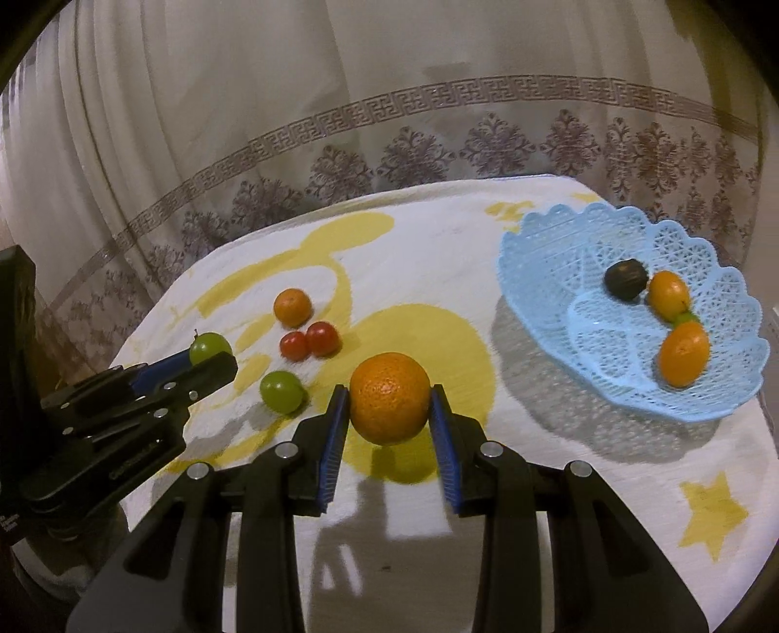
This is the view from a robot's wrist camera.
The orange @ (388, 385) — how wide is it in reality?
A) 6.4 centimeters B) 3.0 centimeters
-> B)
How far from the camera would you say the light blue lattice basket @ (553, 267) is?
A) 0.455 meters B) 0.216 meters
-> B)
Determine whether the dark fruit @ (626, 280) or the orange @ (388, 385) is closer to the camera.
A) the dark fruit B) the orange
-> B)
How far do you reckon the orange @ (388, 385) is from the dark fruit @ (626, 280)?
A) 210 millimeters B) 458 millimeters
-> A)
